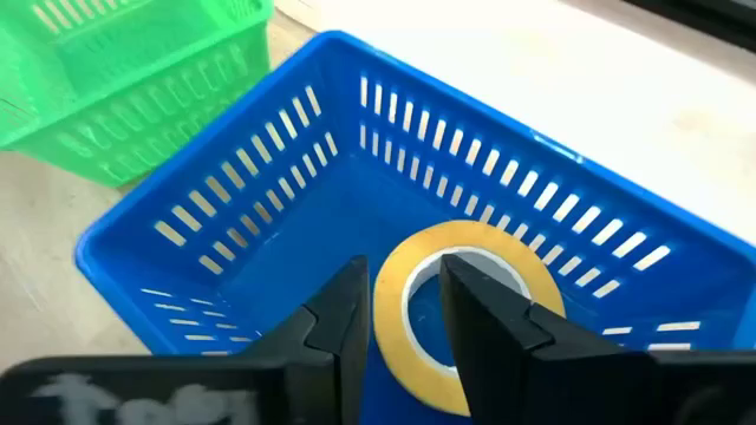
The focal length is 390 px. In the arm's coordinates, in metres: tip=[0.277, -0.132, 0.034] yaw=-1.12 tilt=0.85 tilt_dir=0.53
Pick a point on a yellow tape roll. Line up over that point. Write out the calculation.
Yellow tape roll: pixel (397, 308)
Going straight down, the gripper lands at: (413, 299)
Offset right in the image: about -0.005 m
Offset up in the image: about -0.004 m
Image right, in the arm's axes = (cos(yaw), sin(yaw)) = (cos(-1.12), sin(-1.12)) = (0.436, -0.900)
Image up, in the arm's axes = (-sin(yaw), cos(yaw)) = (0.900, 0.436)
Move = offset right * image right + offset up * image up = -0.005 * (0.436, -0.900) + (-0.004) * (0.900, 0.436) = (-0.006, 0.003) m
Goal = tip + move = (0.277, -0.132) + (-0.006, 0.003) = (0.271, -0.129) m
Length of the move = sqrt((-0.006)^2 + 0.003^2) = 0.007 m
Already lined up (within 0.02 m)? 0.007 < 0.02, so yes
